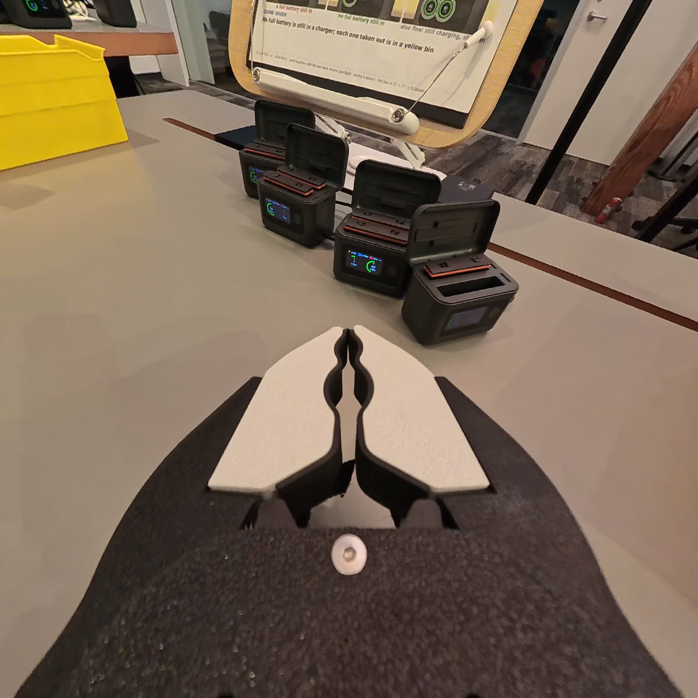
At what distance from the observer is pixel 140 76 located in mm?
3319

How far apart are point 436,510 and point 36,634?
0.594 feet

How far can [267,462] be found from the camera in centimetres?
6.9

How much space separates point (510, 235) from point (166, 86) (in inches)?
176.56

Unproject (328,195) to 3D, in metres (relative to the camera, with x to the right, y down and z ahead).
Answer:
(-0.021, -0.154, 0.293)

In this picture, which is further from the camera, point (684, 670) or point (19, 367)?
point (19, 367)

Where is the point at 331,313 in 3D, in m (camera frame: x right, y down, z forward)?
(-0.016, -0.031, 0.257)

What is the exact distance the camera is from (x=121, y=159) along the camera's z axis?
414 mm

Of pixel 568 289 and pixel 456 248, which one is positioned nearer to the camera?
pixel 456 248

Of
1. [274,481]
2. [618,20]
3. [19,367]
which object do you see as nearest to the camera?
[274,481]

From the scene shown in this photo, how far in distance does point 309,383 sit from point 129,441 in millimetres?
149

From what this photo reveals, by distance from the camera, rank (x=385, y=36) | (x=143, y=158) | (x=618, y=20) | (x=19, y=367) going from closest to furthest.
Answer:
(x=19, y=367)
(x=385, y=36)
(x=143, y=158)
(x=618, y=20)

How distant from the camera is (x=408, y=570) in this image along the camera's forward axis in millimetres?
47

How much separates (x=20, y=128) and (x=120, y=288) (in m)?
0.311

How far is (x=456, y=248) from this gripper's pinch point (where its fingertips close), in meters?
0.157

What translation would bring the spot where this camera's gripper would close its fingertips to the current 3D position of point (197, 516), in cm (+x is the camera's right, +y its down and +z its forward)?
(-3.0, 4.2, -8.6)

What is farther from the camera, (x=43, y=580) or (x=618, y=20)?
(x=618, y=20)

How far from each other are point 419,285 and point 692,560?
220 millimetres

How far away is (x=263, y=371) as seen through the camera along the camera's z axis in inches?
8.39

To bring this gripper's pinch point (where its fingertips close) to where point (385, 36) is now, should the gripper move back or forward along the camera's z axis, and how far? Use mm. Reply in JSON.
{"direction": "forward", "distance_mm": 142}

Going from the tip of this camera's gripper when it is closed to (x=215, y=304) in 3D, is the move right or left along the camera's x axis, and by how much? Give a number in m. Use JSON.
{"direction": "left", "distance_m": 0.114}

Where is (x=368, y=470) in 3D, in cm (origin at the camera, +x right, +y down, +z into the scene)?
(0.5, 3.0, 7.1)

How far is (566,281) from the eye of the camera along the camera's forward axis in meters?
0.322

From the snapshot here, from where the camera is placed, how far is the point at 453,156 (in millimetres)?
2620

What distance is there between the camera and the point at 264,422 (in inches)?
3.11

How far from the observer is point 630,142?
5.837 ft

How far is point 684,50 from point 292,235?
3.885m
